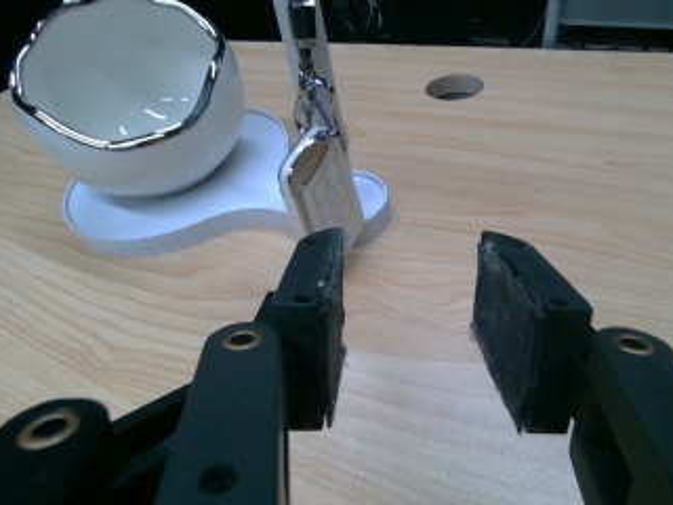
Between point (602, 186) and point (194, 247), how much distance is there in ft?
0.83

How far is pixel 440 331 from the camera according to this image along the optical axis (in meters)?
0.21

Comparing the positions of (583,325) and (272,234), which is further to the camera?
(272,234)

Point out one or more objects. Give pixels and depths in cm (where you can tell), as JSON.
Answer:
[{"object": "tag", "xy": [322, 194]}, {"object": "bowl", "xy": [127, 95], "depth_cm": 33.8}]

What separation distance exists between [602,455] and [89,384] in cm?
23.7

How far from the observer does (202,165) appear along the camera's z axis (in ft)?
0.97

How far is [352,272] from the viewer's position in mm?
253

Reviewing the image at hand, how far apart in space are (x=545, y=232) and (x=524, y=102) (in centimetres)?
15.0

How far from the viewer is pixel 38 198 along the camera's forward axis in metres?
0.38

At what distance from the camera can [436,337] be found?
0.694ft

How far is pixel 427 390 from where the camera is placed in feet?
0.64

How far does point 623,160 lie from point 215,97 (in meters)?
0.26

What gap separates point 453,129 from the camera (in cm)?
33.7

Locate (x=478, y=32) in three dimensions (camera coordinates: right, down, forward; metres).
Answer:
(0.597, -0.922, 1.864)

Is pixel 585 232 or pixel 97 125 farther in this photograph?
pixel 97 125

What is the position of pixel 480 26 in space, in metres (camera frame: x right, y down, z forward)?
(0.598, -0.936, 1.839)

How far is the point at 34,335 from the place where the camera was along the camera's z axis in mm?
269
